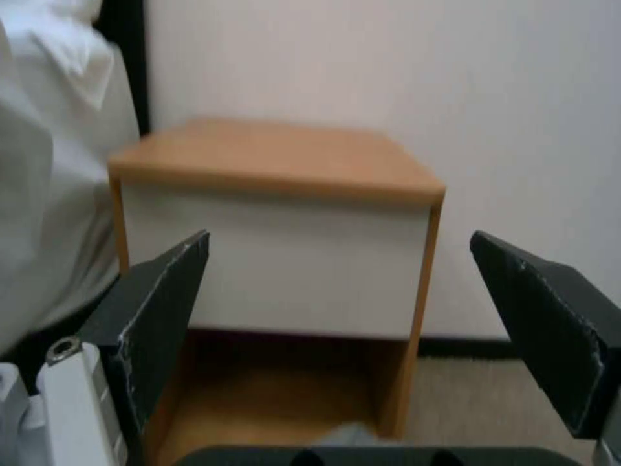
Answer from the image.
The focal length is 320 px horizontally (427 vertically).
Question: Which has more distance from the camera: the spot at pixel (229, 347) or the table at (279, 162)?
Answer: spot at pixel (229, 347)

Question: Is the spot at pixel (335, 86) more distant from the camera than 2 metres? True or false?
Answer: false

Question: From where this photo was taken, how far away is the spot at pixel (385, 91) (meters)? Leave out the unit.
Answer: 0.641

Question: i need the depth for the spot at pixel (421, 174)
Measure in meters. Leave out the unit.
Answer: 0.390

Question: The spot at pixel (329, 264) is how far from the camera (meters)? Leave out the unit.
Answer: 0.378

